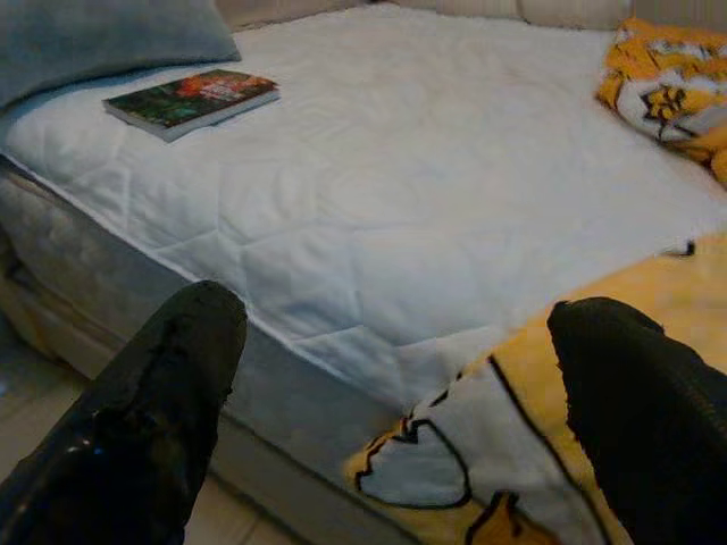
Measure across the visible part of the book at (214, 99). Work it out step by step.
Real span ≈ 21.3 cm
Endpoints: (128, 123), (274, 83)
Span in pixels = √((274 − 128)² + (123 − 83)²) = 151 px
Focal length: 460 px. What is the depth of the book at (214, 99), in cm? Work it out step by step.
Distance from the camera = focal length × real span / span in pixels = 460 × 21.3 / 151 = 64.9 cm
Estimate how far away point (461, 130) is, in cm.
60.6
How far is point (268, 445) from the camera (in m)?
0.535
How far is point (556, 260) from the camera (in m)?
0.393
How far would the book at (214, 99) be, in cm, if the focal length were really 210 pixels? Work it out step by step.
Distance from the camera = focal length × real span / span in pixels = 210 × 21.3 / 151 = 29.6 cm
